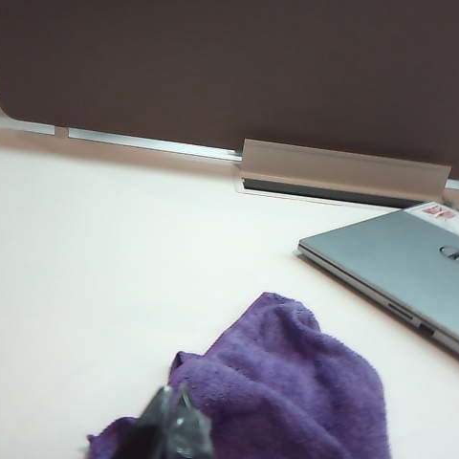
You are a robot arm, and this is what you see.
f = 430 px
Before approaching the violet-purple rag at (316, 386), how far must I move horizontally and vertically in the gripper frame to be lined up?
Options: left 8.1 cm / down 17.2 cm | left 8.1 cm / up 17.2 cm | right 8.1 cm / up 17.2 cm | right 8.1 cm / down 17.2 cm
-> right 8.1 cm / down 17.2 cm
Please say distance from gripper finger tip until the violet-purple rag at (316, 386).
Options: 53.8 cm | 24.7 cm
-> 24.7 cm
